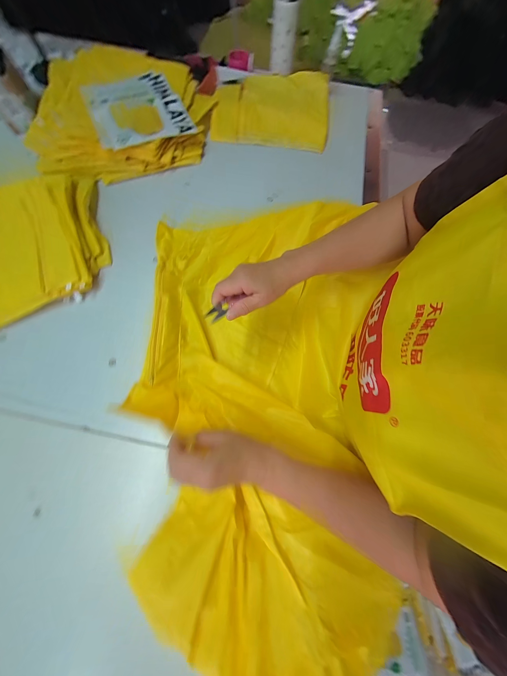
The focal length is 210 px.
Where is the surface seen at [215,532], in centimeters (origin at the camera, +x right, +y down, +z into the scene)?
(-5.2, 26.7, 29.3)

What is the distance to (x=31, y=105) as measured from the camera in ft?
1.965

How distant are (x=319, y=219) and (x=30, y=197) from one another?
0.639 m

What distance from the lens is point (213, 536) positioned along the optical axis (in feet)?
0.958

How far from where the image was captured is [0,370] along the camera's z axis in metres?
0.393

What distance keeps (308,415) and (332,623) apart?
0.237 metres

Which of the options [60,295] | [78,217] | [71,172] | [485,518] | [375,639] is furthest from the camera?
[71,172]

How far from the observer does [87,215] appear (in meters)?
0.478

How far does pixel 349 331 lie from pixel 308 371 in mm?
106

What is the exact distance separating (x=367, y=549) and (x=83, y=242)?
0.685m

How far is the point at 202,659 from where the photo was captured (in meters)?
0.249

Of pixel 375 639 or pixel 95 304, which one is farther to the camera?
pixel 95 304

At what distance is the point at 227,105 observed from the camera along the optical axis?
0.612 metres

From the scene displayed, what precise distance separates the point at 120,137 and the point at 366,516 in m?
0.858

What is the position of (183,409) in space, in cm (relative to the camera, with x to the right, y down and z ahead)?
(-12.1, 12.4, 36.9)

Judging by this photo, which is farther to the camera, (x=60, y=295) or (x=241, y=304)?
(x=60, y=295)

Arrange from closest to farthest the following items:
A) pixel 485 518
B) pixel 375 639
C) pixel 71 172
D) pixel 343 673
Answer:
pixel 485 518 → pixel 343 673 → pixel 375 639 → pixel 71 172

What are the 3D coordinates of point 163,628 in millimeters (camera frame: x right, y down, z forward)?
(-105, 340, 251)

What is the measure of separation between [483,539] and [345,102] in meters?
1.153

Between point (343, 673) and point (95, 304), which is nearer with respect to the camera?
point (343, 673)

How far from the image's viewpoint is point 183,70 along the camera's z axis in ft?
2.040

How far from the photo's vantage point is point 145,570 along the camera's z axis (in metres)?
0.284

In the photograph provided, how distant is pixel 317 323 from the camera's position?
413 millimetres
